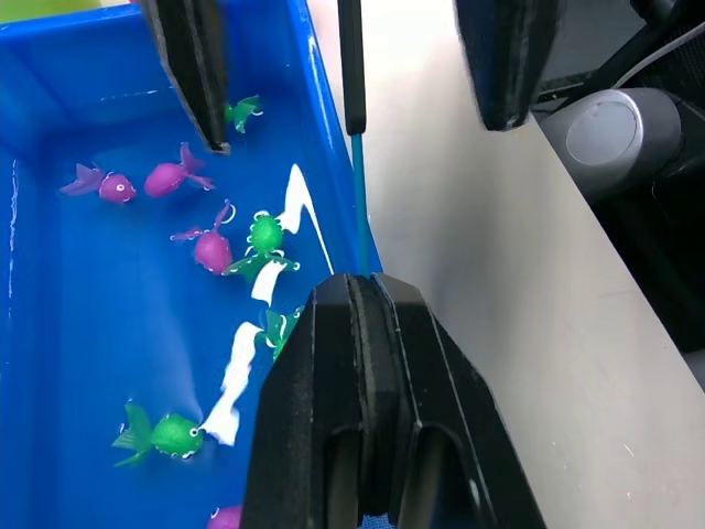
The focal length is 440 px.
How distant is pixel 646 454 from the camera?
21.7 cm

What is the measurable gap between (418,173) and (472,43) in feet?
0.632

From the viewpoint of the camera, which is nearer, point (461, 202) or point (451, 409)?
point (451, 409)

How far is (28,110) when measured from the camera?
0.241m

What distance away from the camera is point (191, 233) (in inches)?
9.29

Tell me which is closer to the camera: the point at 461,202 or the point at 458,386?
the point at 458,386

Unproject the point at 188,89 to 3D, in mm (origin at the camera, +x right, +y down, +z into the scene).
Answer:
(-35, -37, 91)

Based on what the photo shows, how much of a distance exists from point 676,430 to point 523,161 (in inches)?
6.96

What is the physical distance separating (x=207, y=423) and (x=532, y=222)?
8.61 inches

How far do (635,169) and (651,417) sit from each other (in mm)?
240

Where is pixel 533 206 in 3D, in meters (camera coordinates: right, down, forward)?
(0.116, -0.038, 0.275)

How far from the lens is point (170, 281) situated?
0.755 feet

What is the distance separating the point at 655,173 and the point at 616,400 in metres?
0.257

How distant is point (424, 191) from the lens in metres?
0.279

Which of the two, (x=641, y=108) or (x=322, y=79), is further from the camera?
(x=641, y=108)

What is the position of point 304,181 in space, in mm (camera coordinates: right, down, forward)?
(-27, -49, 250)

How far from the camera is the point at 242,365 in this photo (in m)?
0.207

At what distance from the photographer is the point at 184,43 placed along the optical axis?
0.085m

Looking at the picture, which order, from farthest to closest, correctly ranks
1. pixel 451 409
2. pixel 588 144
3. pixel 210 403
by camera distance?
pixel 588 144
pixel 210 403
pixel 451 409

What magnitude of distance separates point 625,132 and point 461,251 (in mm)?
227

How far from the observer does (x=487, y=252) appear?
26.4 centimetres

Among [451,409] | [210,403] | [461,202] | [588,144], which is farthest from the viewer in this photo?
[588,144]

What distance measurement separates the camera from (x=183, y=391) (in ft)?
0.672
